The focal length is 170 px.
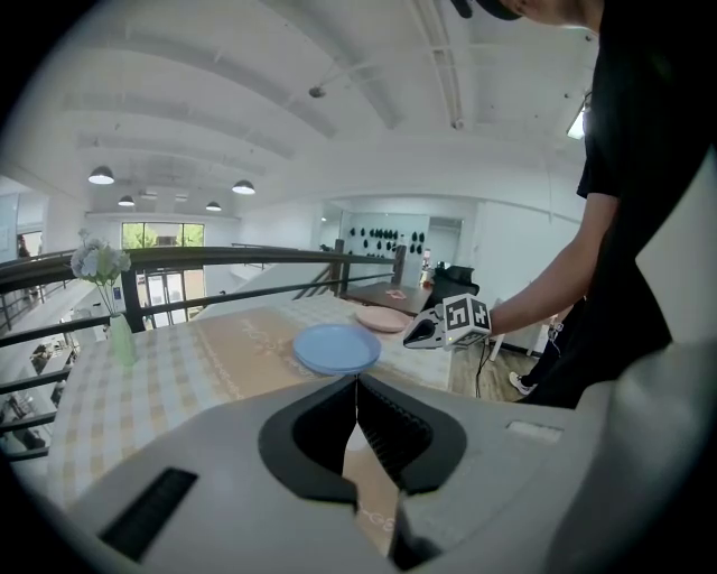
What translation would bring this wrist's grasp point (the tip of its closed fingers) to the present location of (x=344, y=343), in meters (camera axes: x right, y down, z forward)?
(-0.049, 0.122, 0.420)

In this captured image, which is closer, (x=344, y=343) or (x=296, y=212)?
(x=344, y=343)

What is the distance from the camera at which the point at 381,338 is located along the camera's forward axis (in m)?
0.620

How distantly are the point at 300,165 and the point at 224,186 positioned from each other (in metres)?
2.758

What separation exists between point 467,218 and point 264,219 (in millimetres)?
5504

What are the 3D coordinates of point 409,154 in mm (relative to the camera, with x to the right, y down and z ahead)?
(930, -2414, 2490)

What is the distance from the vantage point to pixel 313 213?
3759mm

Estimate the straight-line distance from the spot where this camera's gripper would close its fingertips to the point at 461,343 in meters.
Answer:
0.264

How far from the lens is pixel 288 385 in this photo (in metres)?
0.334

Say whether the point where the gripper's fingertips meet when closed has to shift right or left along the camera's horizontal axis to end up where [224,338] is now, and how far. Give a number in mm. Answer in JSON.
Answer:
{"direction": "left", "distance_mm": 427}

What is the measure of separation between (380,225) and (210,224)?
5.571 metres

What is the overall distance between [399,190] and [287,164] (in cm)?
321.1

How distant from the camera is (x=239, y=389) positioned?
0.935 feet

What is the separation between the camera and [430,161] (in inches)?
93.07

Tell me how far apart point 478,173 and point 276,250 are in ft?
10.208

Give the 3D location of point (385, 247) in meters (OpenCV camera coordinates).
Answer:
(0.808, -1.187, 4.671)

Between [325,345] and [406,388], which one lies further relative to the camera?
[325,345]

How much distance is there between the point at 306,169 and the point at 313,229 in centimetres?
151.6

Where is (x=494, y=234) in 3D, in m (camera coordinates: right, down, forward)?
(2.152, -0.854, 2.170)

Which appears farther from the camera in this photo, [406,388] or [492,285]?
[492,285]

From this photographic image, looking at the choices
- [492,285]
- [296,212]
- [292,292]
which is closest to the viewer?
[292,292]

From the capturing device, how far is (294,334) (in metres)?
0.557

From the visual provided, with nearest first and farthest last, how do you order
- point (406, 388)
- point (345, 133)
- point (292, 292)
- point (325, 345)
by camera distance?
1. point (406, 388)
2. point (325, 345)
3. point (292, 292)
4. point (345, 133)

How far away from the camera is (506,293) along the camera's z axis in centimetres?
216.4

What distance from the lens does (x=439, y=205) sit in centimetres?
346.7

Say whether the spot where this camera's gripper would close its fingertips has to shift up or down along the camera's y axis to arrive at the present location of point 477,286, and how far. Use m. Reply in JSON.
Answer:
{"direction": "up", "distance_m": 0.078}

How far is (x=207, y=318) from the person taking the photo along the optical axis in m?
0.524
